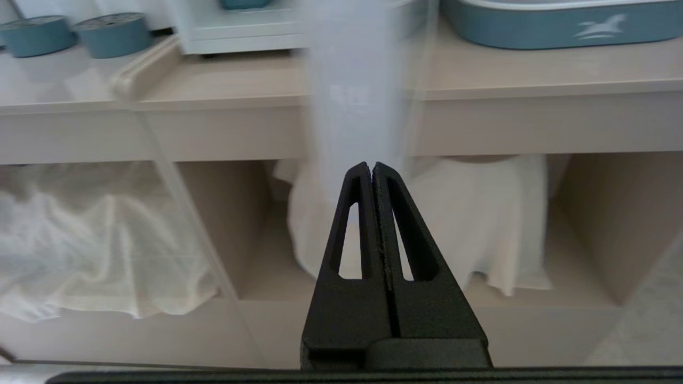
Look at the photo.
Work out how far pixel [453, 68] is from the camera's viewpoint. Measure in centimeters. Return JSON.
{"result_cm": 47.1}
Report the depth value at pixel [490, 115]. Measure in centimeters. Return JSON.
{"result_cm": 44.4}
Which of pixel [498, 83] or pixel [265, 350] is the shorter distance from the camera? Return JSON.
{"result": "pixel [498, 83]"}
Determine whether pixel [285, 105] is located at a distance greater than 100 cm from the camera. Return JSON.
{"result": false}
From the camera, how far is pixel [449, 238]? Measure in centimeters. Return JSON.
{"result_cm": 70.1}
From this vantage point, how far off is pixel [310, 210]? Measure in centimeters. Return JSON.
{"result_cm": 70.2}
